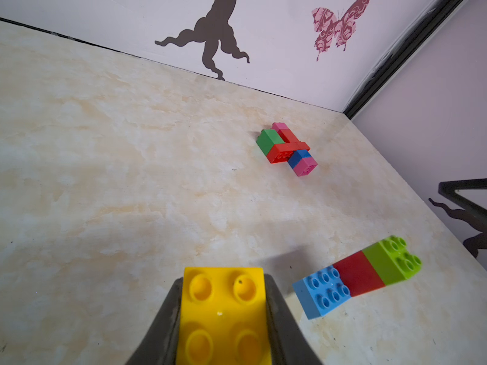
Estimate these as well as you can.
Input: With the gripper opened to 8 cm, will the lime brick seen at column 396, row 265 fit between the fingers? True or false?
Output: True.
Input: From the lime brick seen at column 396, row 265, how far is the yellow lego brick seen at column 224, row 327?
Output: Approx. 18.2 cm.
